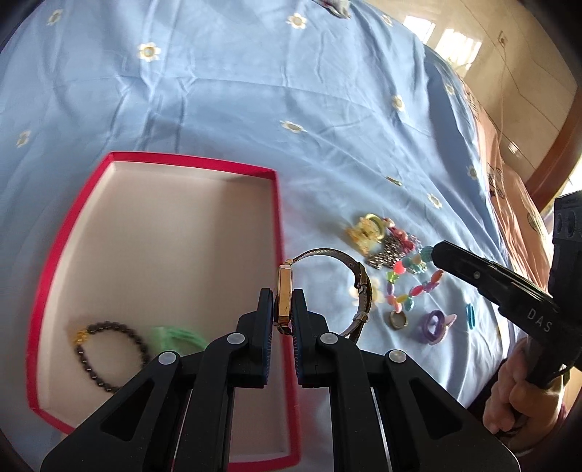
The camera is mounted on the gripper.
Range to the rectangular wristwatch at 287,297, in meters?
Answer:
0.113
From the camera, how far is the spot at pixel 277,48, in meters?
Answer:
0.353
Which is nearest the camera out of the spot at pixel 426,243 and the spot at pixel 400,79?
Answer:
spot at pixel 426,243
